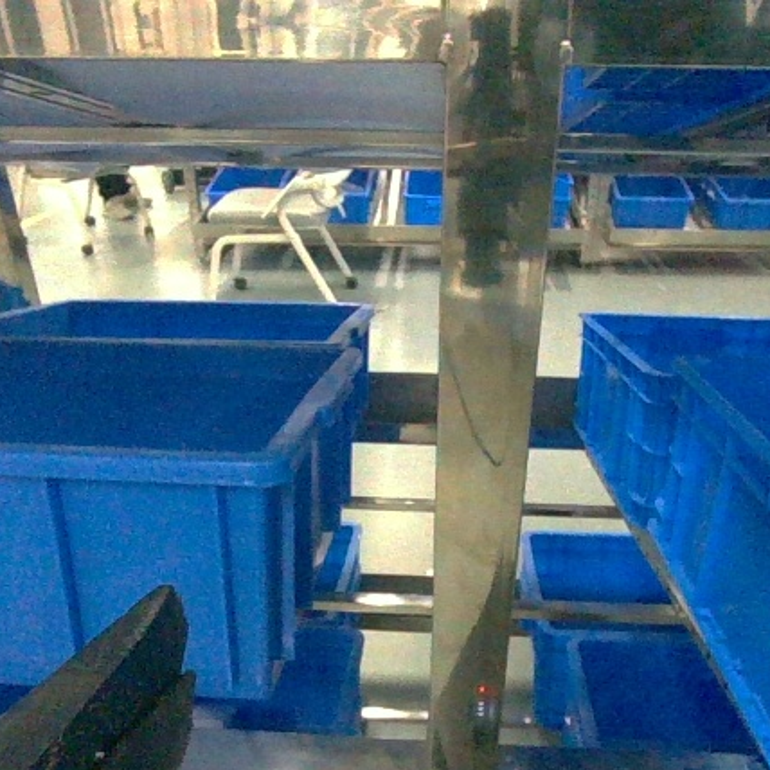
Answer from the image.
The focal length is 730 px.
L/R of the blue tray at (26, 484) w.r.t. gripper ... left
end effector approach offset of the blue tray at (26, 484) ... 10.6 in
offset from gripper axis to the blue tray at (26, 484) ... 9.3 in left; 6.2 in down
